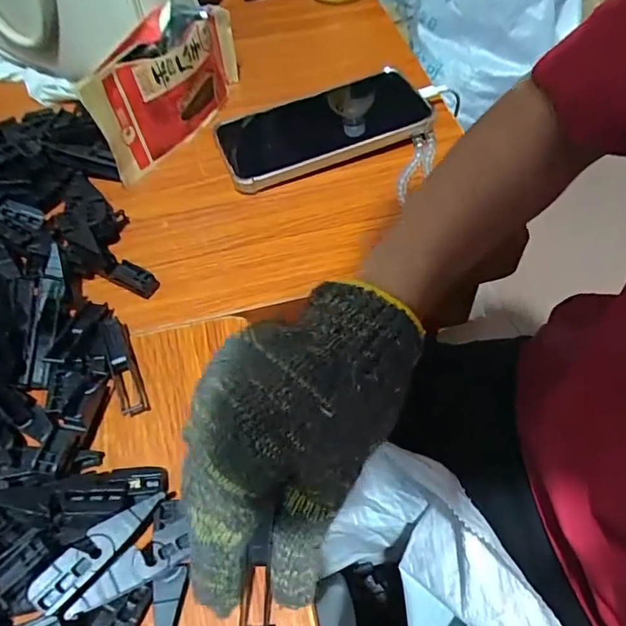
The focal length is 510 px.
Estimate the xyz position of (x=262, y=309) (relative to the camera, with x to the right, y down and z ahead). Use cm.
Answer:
(-3.3, -0.2, 33.8)

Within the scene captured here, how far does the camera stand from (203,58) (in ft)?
1.389

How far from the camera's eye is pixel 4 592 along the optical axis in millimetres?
222

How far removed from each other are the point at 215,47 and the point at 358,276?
0.252 meters

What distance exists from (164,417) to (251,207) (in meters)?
0.176

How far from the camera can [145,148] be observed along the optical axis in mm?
416

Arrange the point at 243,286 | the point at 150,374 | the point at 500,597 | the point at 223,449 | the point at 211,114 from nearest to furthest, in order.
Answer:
the point at 223,449 < the point at 500,597 < the point at 150,374 < the point at 243,286 < the point at 211,114

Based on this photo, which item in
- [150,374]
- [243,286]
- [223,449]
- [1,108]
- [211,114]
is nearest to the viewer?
[223,449]

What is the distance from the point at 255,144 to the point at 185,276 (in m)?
0.271

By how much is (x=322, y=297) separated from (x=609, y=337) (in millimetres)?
197

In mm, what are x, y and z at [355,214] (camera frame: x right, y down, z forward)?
(32, -72, 382)

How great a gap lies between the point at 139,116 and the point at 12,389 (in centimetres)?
22.4

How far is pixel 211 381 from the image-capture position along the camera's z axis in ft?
0.712

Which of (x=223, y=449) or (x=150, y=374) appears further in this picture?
(x=150, y=374)

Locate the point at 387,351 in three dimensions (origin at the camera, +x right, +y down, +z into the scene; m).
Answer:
(0.032, 0.016, 0.215)

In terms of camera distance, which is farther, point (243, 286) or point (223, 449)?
point (243, 286)

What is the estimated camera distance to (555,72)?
0.269 metres

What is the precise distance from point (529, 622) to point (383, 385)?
152 millimetres

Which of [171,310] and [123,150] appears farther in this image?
[123,150]

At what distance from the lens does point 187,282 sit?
35.3 centimetres

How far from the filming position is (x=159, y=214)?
15.56 inches

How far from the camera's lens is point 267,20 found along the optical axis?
568 millimetres

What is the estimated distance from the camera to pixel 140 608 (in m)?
0.226
